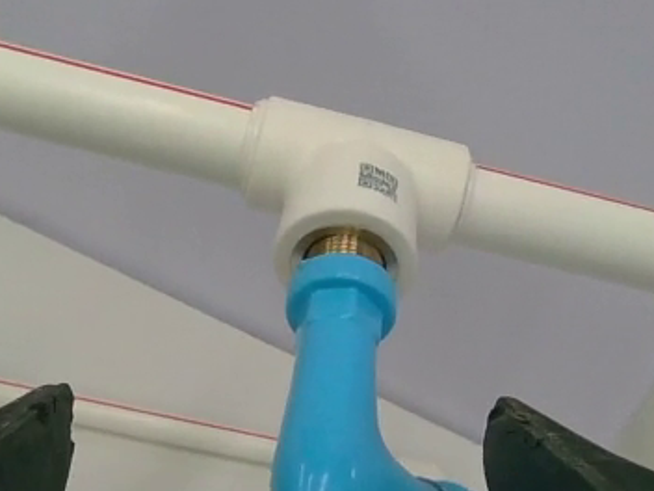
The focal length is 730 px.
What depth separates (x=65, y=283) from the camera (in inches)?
28.32

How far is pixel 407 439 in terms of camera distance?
648mm

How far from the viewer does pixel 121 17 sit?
616 mm

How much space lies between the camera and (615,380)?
59.1 cm

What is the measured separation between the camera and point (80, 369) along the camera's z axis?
2.065ft

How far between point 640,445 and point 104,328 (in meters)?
0.524

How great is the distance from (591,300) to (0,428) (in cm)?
52.3

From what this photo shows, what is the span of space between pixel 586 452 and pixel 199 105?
151mm

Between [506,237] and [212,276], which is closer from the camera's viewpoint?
[506,237]

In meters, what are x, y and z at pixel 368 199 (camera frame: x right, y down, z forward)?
(0.010, -0.011, 0.186)

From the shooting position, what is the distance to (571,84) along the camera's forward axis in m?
0.504

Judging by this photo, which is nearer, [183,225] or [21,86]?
[21,86]

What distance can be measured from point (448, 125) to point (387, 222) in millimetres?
381

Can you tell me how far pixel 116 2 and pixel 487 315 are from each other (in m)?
0.401

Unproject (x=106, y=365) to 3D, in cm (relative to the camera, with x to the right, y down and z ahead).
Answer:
(-19.9, 10.8, 64.1)

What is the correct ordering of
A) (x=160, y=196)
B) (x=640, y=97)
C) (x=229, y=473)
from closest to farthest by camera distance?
1. (x=640, y=97)
2. (x=229, y=473)
3. (x=160, y=196)

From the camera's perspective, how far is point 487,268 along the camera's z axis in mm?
591

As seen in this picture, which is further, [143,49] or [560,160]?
[143,49]

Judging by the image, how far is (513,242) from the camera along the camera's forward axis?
21.8cm

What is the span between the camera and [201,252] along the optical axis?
70.4 centimetres

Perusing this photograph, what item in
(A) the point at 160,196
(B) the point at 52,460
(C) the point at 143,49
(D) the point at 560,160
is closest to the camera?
(B) the point at 52,460

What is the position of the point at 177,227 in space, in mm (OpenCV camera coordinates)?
(-145, -16, 702)

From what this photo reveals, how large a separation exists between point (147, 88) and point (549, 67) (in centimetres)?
35.6
